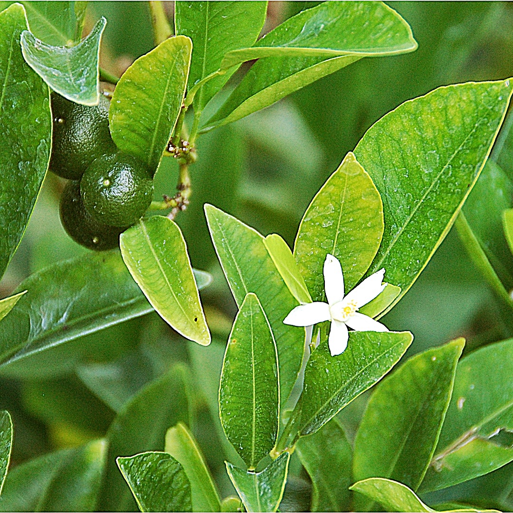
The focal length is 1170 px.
How far do you reckon the fruit cluster at (95, 176) is from the unripe calamondin fruit at (78, 135)? Use mm. Leave out the unit.
Answer:
16
How far off is the fruit cluster from whoever took this picture? Use mm. Leave out the unit.
Answer:
258
Can you tell how far the unripe calamondin fruit at (78, 135) is from the camera? Use mm. Leave out the unit.
Answer:
269
Camera-to-point at (444, 133) range? Use mm. Leave out the unit.
Answer:
260
What depth would a depth sensor at the camera report for the point at (471, 432)? Use mm. Leave out the unit.
Answer:
284
i need the depth for the point at (326, 237)
Use mm. Leave out the unit.
Answer:
257
Next, the distance between the point at (378, 424) and the point at (444, 133). Use mm. Leave out the unit.
Answer:
72
Please tell me the depth of the point at (378, 424) as seen from the camera. Use mm. Leave out the unit.
Answer:
282
